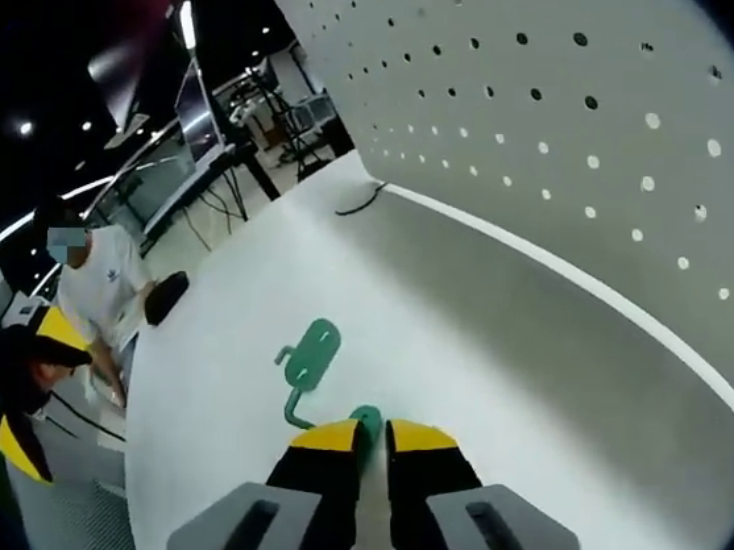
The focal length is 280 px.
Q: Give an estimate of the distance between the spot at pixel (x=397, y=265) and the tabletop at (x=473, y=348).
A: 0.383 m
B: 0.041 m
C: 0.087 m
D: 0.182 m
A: C
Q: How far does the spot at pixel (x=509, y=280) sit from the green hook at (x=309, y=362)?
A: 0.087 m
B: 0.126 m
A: B
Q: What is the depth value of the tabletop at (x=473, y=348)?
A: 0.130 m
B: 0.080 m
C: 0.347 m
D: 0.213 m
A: A
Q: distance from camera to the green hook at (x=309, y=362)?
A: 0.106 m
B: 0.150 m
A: B
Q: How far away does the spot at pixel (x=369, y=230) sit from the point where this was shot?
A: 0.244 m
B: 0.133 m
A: A
